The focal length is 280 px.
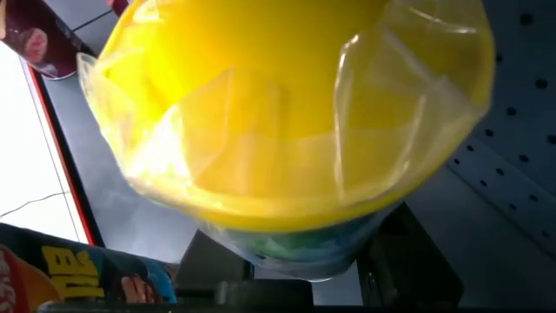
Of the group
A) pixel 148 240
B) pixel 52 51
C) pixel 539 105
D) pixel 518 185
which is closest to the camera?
pixel 539 105

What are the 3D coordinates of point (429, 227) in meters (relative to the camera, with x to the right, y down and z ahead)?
(0.124, 0.058, 0.230)

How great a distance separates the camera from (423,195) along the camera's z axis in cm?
24.1

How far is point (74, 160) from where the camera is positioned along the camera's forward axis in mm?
314

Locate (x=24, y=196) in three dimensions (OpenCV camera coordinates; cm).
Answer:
(-27.4, 4.4, 30.6)

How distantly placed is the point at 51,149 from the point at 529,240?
0.468 meters

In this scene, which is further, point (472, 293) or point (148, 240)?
point (148, 240)

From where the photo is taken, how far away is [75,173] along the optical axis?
30.7 centimetres

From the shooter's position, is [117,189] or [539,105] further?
[117,189]

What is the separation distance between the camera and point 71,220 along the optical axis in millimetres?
284

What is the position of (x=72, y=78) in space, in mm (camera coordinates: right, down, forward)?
(-270, -102, 371)

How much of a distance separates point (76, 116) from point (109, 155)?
81 mm

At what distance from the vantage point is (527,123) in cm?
16.3

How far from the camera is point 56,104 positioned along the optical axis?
13.87 inches

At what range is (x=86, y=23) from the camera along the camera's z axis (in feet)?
1.274

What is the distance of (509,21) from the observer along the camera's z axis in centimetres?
14.2

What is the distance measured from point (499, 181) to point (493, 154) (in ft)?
0.080

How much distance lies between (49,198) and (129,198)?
0.094m

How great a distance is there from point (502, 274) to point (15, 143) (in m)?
0.509

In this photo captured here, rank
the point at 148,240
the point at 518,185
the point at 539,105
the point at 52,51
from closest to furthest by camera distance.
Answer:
1. the point at 539,105
2. the point at 518,185
3. the point at 148,240
4. the point at 52,51

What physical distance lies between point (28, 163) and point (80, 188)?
0.085 m

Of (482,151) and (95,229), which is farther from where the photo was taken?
(95,229)

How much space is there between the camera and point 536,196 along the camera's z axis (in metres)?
0.186
